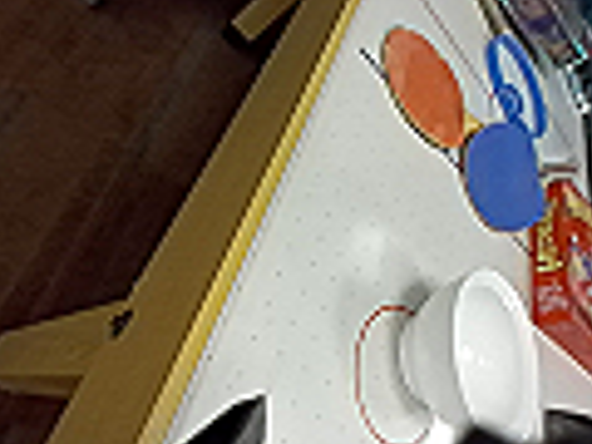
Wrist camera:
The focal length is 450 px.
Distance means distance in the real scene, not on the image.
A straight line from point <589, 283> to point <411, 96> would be 16.1 inches long.
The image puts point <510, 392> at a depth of 15.9 inches.
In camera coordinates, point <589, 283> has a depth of 25.4 inches.
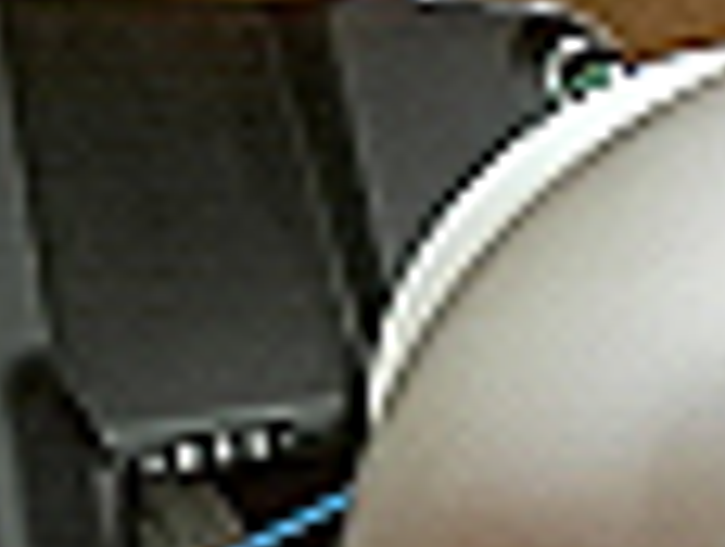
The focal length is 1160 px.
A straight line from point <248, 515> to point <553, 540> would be 12.7 inches long.
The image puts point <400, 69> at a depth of 25.3 inches.
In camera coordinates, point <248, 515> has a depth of 16.9 inches.
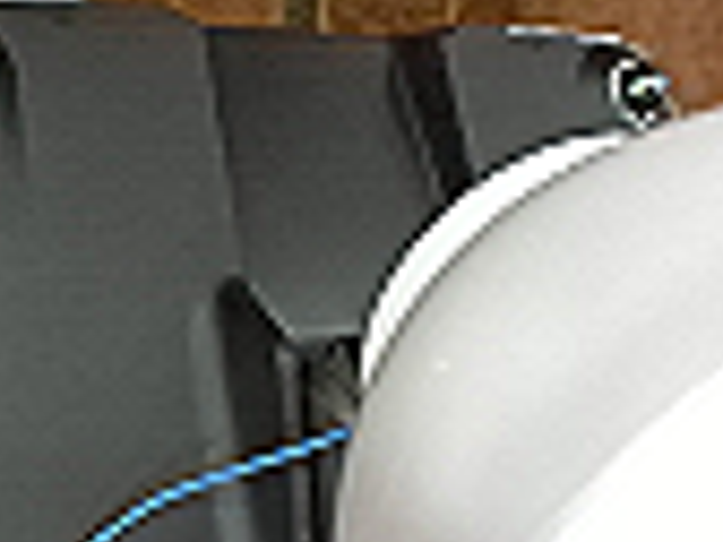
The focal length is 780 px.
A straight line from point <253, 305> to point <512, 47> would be 12.4 inches long.
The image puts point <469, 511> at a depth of 5.1 inches.
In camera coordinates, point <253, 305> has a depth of 17.5 inches.
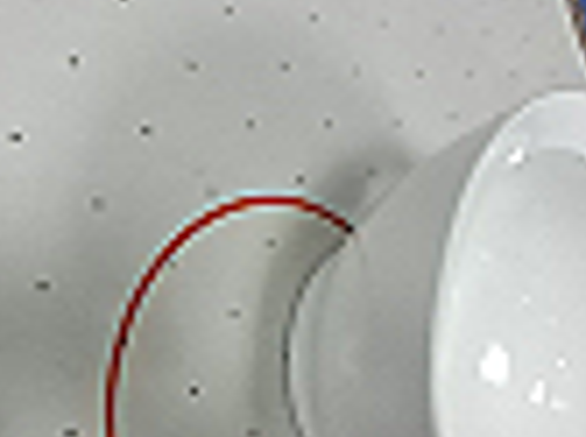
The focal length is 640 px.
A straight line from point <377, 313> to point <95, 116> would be 3.4 inches long.
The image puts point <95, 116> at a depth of 6.3 inches.
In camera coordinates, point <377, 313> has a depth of 5.5 inches.
